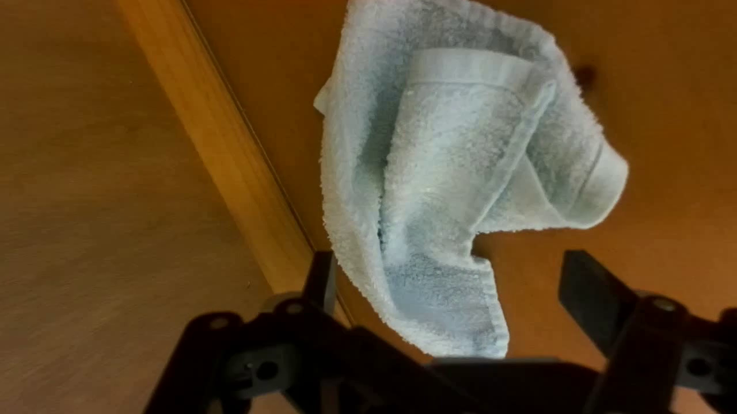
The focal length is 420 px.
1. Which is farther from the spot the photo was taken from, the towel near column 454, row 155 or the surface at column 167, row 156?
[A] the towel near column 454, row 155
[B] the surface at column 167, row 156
[B]
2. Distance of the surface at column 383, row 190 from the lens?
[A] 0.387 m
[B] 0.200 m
[B]
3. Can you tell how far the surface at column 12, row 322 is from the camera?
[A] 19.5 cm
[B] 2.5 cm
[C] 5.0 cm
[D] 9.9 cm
[A]
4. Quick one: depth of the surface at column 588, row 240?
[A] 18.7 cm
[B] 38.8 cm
[A]
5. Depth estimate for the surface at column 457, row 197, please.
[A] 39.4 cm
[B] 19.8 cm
[B]
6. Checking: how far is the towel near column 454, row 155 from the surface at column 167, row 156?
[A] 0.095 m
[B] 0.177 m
[B]
